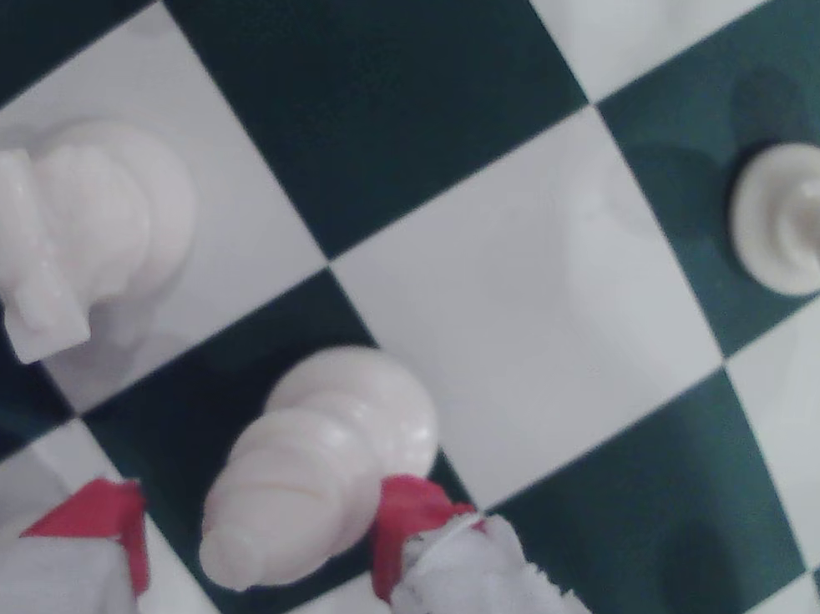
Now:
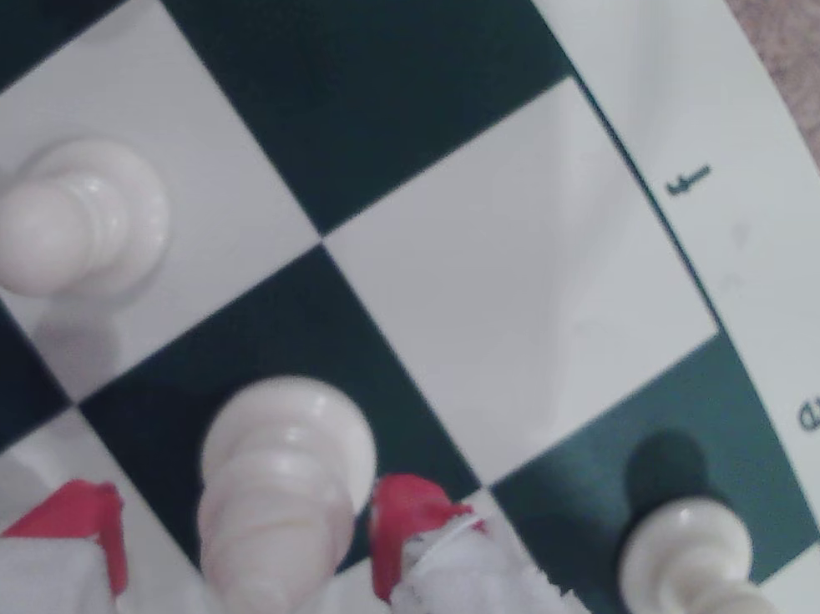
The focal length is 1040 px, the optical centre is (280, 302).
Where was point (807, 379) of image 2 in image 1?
out of view
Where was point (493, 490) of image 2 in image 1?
[601, 107]
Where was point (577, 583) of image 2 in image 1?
[688, 226]
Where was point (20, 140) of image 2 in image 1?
out of view
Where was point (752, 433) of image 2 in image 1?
out of view
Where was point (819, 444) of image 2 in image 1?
out of view
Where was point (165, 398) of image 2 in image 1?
out of view
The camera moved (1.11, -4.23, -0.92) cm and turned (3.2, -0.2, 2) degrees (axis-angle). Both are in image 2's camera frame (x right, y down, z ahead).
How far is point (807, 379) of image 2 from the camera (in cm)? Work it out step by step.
Same point in image 1: out of view, so can't triangulate
Estimated depth ≈ 12.2 cm
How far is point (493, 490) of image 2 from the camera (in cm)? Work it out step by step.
Same point in image 1: (601, 107)
Lens distortion: too large to triangulate
Estimated depth ≈ 12.7 cm
